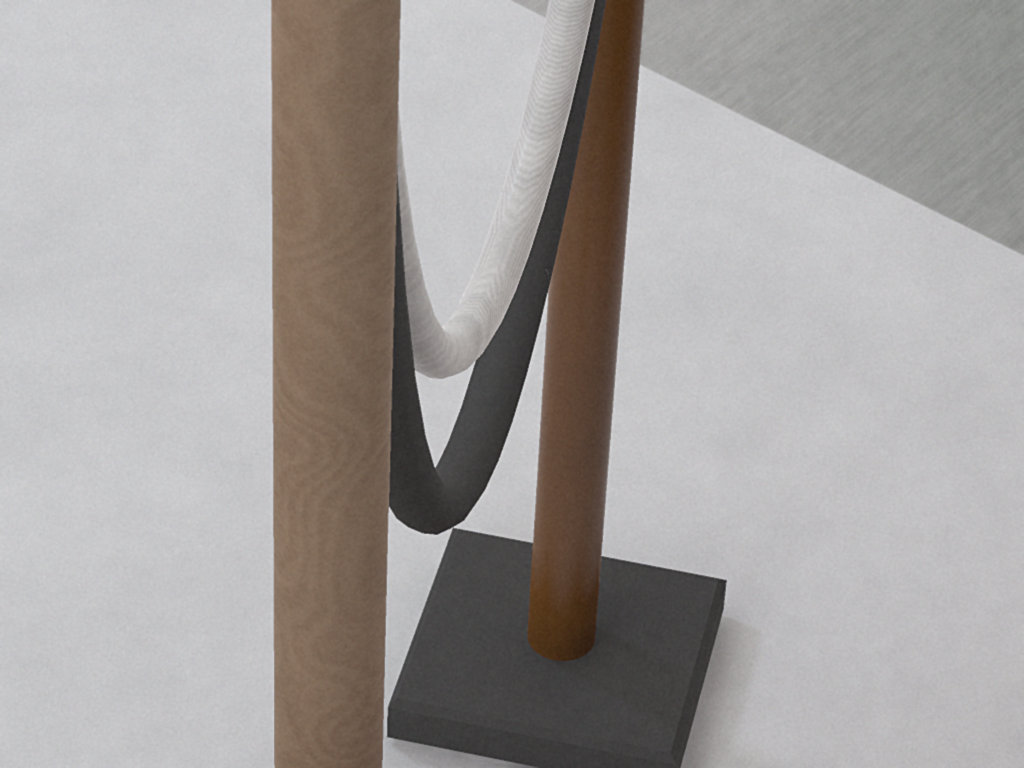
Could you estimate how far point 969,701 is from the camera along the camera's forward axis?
3.125 ft

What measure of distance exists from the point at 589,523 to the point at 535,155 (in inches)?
7.11

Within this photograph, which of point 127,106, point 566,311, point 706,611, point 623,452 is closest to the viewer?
point 566,311

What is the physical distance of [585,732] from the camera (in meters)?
0.918

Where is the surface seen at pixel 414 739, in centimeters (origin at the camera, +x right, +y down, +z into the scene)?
(-2.5, 9.1, 93.0)

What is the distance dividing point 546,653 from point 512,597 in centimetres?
2.4

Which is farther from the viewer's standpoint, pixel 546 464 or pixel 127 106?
pixel 127 106

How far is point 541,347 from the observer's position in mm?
1053

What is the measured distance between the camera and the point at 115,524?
99.0cm

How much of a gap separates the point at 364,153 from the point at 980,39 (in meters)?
1.975

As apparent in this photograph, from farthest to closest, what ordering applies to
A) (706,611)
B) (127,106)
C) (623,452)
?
(127,106) > (623,452) > (706,611)

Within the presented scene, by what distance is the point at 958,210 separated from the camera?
2.334 m

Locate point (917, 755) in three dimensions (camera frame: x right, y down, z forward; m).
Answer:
(0.105, 0.096, 0.937)

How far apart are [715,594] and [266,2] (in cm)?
31.4

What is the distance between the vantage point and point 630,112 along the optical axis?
0.825 m

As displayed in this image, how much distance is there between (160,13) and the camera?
1171 mm

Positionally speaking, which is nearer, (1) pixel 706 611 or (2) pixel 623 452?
(1) pixel 706 611

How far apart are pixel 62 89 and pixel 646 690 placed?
12.68 inches

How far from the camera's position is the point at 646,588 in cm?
95.8

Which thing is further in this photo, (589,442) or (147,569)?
(147,569)

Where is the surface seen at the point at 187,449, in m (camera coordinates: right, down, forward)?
(-0.091, 0.018, 1.014)

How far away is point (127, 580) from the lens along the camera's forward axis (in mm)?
974

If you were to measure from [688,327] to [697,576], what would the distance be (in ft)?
0.398
